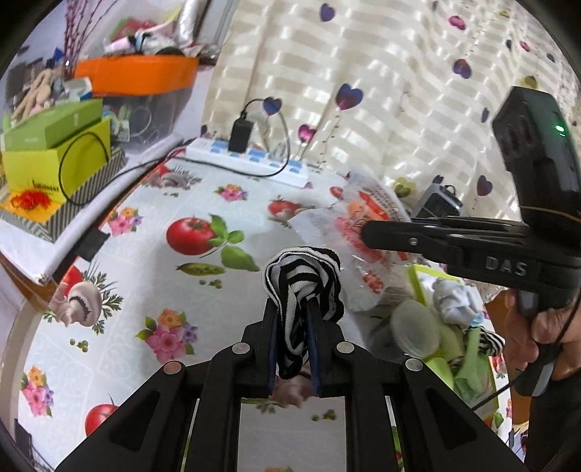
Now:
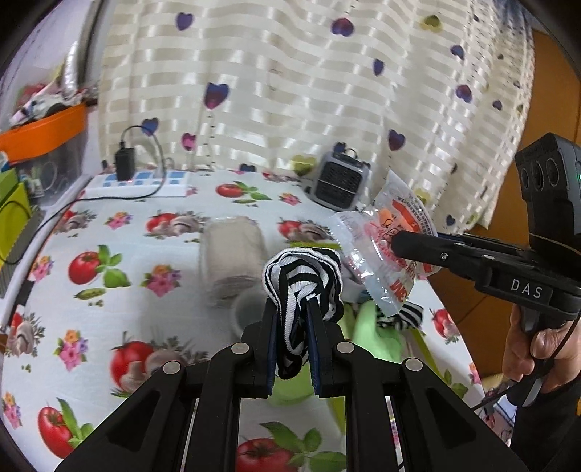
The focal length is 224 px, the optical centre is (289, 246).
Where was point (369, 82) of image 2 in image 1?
[475, 126]
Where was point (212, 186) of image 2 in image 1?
[326, 186]
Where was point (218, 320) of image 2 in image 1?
[355, 325]
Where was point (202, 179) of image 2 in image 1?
[314, 175]
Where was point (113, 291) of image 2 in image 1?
[235, 273]
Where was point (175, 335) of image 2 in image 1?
hidden
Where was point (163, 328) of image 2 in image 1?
hidden
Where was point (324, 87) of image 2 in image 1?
[439, 121]
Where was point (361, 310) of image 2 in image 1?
[470, 334]
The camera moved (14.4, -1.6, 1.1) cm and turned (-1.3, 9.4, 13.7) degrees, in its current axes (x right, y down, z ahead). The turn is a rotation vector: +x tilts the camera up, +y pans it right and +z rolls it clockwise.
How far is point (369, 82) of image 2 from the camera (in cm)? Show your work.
In image 1: (475, 126)
Lens distortion: too large to triangulate
Depth by eye ≈ 44.2 cm
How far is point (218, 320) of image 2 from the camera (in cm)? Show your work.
In image 1: (355, 325)
Lens distortion: too large to triangulate
Depth by eye ≈ 25.4 cm
